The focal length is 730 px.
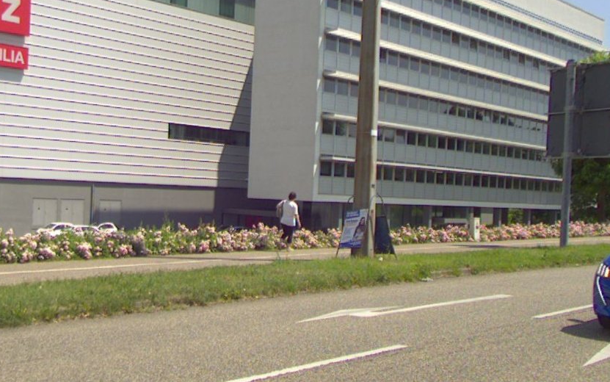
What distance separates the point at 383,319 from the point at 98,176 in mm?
58363

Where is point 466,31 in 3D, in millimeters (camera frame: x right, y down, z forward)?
(15889, -15585, 78892)

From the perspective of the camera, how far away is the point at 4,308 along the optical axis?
8.02 metres

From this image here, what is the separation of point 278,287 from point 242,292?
0.85 m

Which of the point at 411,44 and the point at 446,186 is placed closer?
the point at 411,44

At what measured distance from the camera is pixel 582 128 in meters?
24.1

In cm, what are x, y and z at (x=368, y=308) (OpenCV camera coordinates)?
(84, 155, 1044)

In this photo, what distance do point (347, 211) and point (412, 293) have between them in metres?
4.30

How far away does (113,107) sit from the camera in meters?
65.4

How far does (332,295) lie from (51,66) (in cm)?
5488

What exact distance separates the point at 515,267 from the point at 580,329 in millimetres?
8093

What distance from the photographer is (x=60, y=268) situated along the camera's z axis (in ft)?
41.1

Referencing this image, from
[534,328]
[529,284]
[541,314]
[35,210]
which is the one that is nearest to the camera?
[534,328]

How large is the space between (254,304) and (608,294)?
4.33 meters

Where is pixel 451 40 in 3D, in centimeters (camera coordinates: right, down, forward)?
(1402, -1442, 7663)

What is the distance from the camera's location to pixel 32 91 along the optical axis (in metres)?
59.0

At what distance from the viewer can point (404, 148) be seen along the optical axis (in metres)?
71.1

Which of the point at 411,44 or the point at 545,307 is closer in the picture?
the point at 545,307

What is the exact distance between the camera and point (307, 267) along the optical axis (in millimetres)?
13805

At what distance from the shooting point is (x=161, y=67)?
6974 centimetres

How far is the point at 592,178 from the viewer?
37.7 m

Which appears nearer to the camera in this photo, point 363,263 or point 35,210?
point 363,263

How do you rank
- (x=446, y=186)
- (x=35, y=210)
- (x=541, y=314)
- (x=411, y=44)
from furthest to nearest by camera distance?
1. (x=446, y=186)
2. (x=411, y=44)
3. (x=35, y=210)
4. (x=541, y=314)
